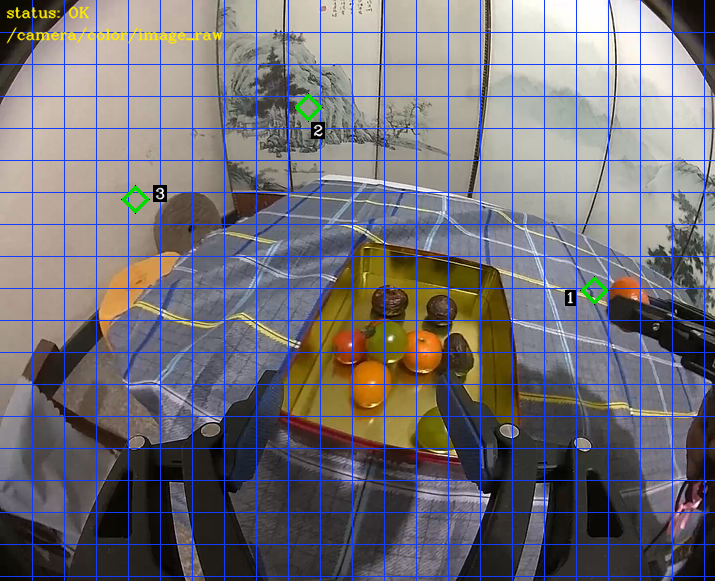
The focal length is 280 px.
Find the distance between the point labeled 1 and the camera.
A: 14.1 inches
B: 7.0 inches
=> A: 14.1 inches
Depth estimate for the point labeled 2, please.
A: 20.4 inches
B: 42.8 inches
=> B: 42.8 inches
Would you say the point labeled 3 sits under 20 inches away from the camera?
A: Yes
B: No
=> B: No
